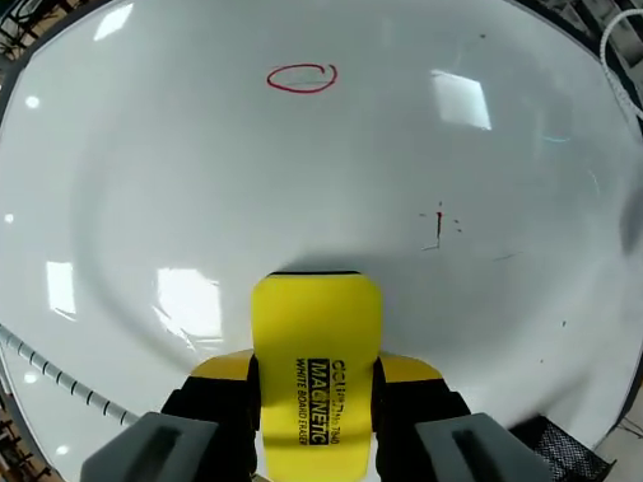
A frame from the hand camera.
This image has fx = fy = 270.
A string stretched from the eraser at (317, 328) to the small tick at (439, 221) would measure 8cm.
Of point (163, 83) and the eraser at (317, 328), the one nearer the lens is the eraser at (317, 328).
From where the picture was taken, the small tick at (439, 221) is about 13cm away.
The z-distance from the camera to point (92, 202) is 12cm.
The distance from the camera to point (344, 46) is 13cm.
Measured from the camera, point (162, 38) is 12cm away.
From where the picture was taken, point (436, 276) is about 13cm away.
